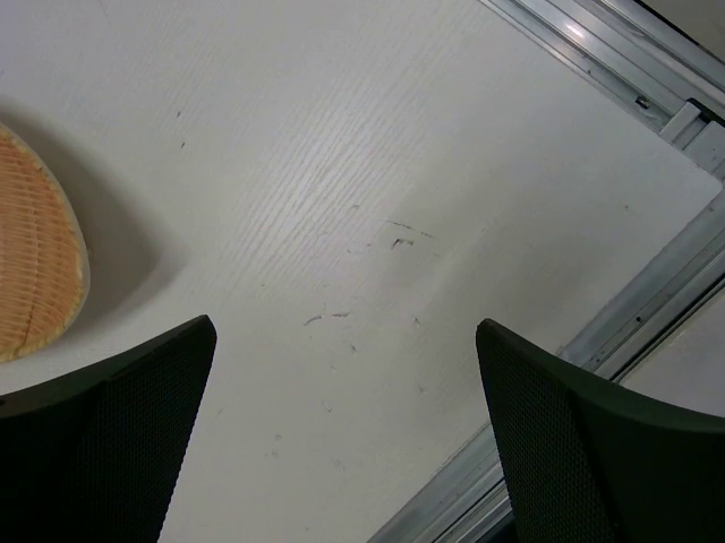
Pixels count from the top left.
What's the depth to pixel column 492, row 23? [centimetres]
Its depth is about 26.3 cm.
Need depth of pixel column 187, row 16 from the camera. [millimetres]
Close to 306 mm.
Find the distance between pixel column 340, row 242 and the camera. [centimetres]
30.8 cm from the camera.
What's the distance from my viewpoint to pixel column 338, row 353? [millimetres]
Around 323 mm.
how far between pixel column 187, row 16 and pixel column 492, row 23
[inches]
About 8.1 in.
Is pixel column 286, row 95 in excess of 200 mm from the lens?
Yep.
